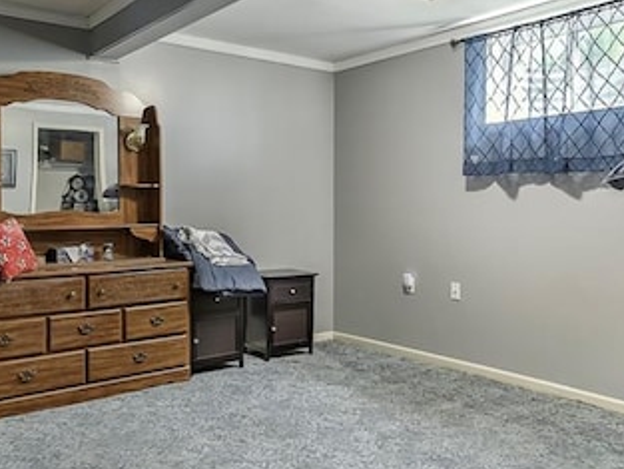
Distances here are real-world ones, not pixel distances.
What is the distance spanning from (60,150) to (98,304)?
100cm

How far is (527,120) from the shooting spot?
392 cm

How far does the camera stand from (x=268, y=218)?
195 inches

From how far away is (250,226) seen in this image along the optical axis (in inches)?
192

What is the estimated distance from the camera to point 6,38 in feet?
12.2

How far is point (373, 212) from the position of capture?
499 cm

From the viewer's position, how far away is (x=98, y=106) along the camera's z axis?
13.0ft

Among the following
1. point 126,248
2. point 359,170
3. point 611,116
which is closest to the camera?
point 611,116

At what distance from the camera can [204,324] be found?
4.15 meters

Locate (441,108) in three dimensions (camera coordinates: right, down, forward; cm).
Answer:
(89, -87, 445)

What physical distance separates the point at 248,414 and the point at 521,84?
253 cm

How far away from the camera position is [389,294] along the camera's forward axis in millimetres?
4880

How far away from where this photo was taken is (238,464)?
2.71 m

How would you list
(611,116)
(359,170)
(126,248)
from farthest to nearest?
(359,170) → (126,248) → (611,116)

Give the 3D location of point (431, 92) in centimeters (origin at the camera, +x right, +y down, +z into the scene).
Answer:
(83, -100, 451)

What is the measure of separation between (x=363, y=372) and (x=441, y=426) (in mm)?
1096

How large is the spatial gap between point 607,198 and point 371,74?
2.09 metres

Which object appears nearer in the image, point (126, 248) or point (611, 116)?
point (611, 116)

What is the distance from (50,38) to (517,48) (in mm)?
2900

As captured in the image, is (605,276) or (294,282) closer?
(605,276)

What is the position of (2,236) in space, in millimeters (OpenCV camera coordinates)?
(-1623, 9, 3263)

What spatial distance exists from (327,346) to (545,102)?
2422mm

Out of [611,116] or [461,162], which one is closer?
[611,116]
